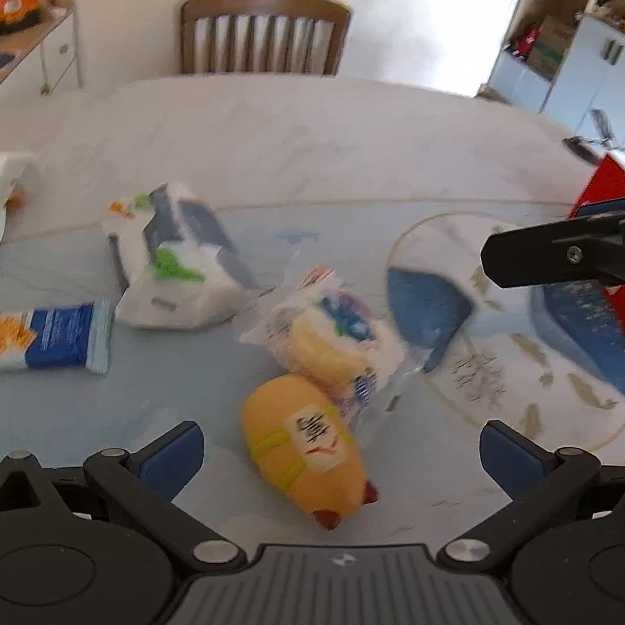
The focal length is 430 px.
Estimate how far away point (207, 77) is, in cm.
50.1
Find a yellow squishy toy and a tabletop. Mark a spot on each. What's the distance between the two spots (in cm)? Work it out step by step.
Yellow squishy toy: at (306, 447), depth ≈ 18.4 cm
Tabletop: at (346, 140), depth ≈ 44.6 cm
Offset across the image ≈ 25.6 cm
Depth offset = 44.6 − 18.4 = 26.2 cm
Total distance = √(offset across the image² + depth offset²) = √(25.6² + 26.2²) = 36.6 cm
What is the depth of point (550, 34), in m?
2.098
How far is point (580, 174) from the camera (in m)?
0.552
